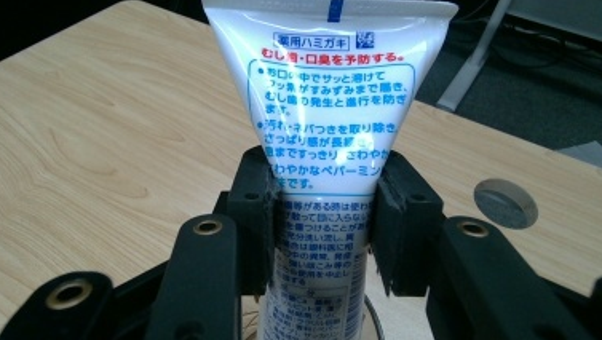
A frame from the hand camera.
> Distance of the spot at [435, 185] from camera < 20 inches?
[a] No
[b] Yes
b
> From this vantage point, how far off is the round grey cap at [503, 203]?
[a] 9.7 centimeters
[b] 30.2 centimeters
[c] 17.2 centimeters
b
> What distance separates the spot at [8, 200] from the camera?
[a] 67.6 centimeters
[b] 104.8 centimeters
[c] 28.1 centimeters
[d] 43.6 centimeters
c
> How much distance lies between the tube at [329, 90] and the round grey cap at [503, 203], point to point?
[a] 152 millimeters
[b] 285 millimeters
b
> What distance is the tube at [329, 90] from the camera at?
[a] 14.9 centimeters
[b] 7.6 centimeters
b
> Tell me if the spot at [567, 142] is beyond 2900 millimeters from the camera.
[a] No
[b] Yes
a
